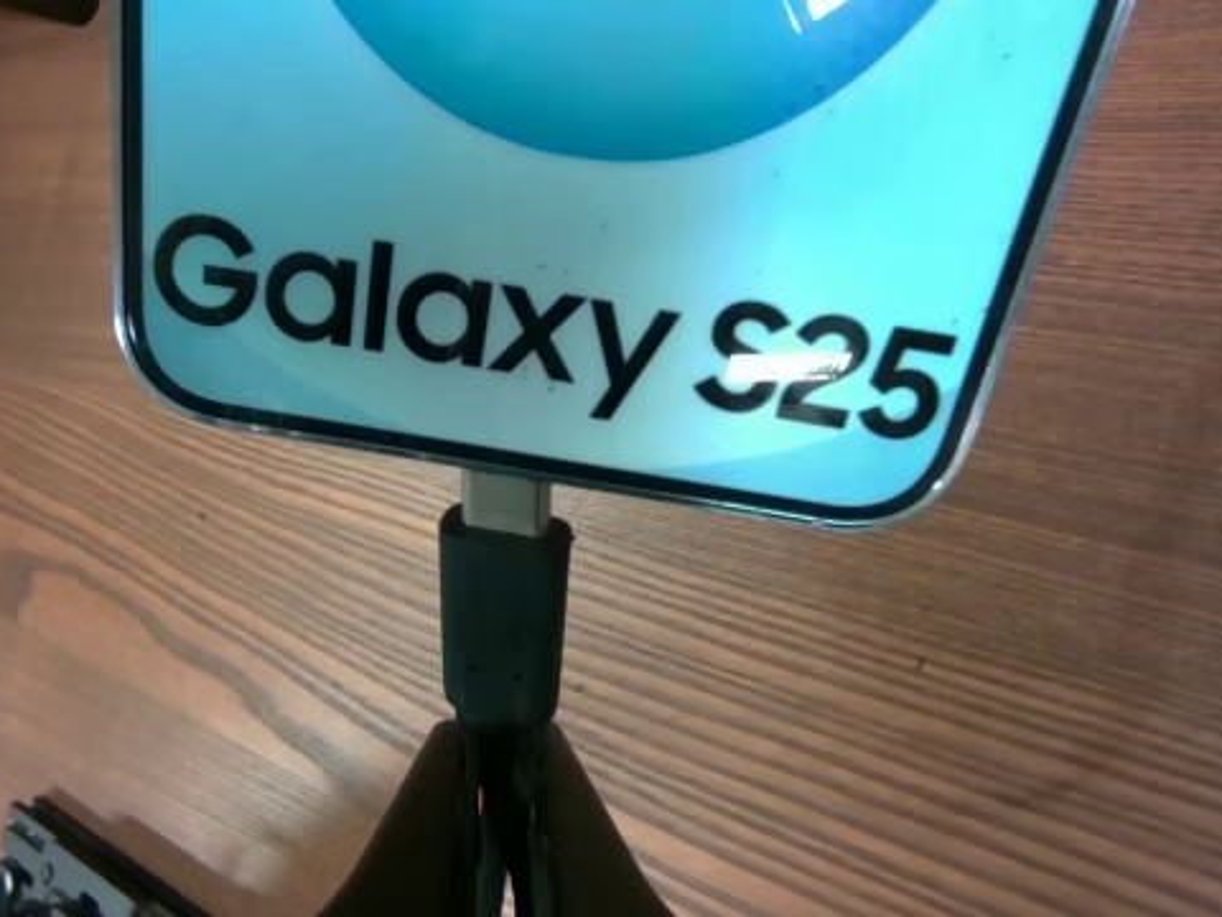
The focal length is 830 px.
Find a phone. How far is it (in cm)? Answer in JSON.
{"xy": [599, 243], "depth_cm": 6.3}
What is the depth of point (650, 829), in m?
0.31
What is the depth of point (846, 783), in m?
0.28
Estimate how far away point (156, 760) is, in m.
0.44
